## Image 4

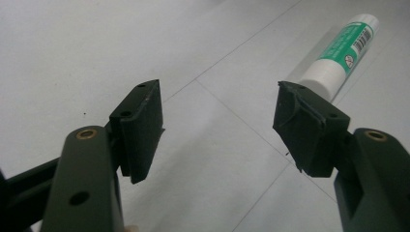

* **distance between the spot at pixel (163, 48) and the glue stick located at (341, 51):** 13.8 centimetres
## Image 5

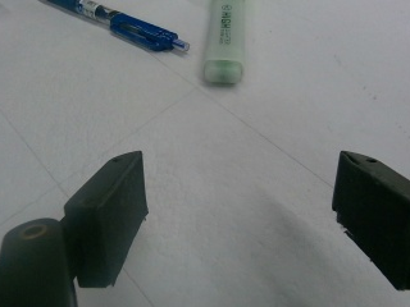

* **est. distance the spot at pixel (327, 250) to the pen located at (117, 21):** 19.0 centimetres
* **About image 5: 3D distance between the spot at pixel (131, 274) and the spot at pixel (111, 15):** 17.0 centimetres
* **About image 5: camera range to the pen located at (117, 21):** 19.3 centimetres
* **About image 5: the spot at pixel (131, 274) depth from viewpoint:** 11.6 centimetres
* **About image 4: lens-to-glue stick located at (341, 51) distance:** 15.1 centimetres
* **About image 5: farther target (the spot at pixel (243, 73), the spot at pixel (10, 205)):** the spot at pixel (243, 73)
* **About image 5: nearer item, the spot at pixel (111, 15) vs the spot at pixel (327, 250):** the spot at pixel (327, 250)
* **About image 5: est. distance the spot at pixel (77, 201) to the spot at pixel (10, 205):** 8.9 centimetres
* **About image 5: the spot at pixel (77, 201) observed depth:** 6.8 centimetres
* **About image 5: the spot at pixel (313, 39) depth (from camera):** 19.5 centimetres
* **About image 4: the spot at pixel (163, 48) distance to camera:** 18.0 centimetres
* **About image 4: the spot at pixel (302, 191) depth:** 12.8 centimetres
